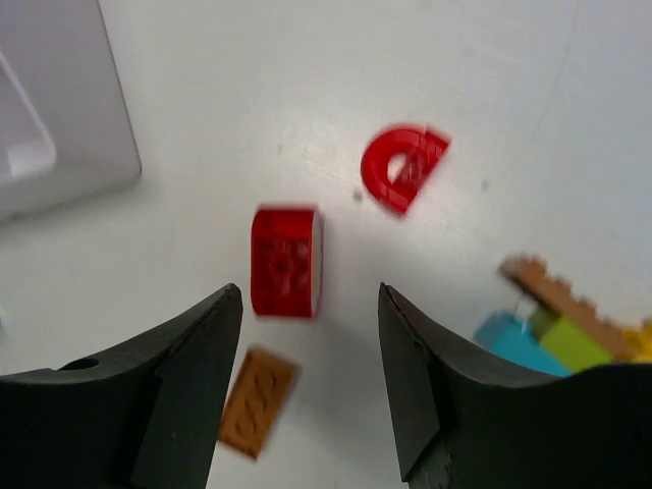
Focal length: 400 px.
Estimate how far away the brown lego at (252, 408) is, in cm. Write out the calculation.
True size ≈ 6.4 cm
Edges: (236, 449), (274, 356)
Apparent size = √((274 - 236)² + (449 - 356)²) = 100 px
Distance from the camera = focal length · true size / apparent size = 400 · 6.4 / 100 = 25.6 cm
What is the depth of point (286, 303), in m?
0.206
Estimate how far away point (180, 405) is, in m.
0.089
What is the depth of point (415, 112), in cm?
23.1
